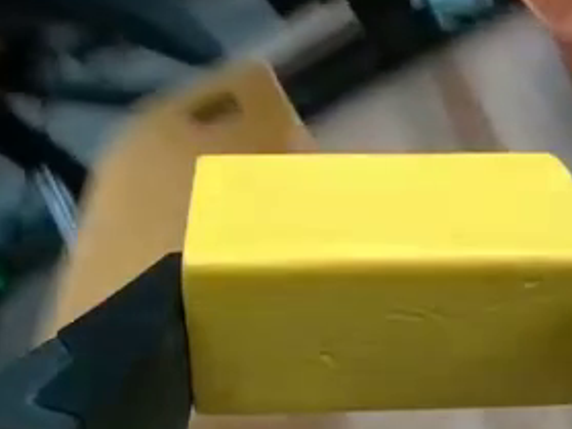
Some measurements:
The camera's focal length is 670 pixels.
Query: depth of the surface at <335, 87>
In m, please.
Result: 0.636 m
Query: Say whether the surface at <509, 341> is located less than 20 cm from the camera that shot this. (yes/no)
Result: Yes
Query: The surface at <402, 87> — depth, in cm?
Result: 59.9 cm
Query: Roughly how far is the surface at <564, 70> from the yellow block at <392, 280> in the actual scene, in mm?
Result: 469 mm
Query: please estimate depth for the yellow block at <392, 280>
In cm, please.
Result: 9.0 cm
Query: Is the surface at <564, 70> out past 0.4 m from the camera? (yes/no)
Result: Yes
